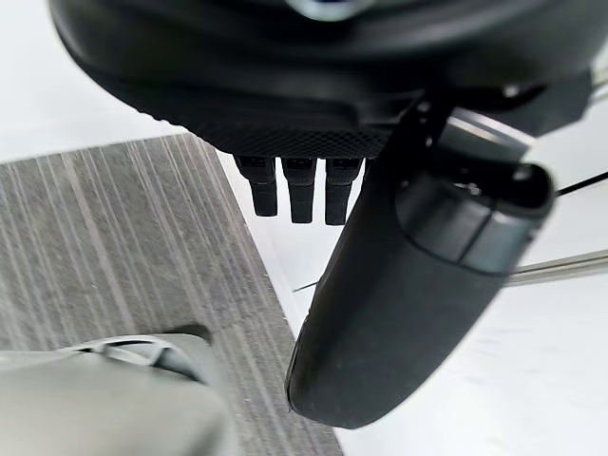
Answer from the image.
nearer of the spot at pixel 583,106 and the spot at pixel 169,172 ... The spot at pixel 583,106
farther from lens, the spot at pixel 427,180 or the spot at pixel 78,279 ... The spot at pixel 78,279
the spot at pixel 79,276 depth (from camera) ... 50.8 cm
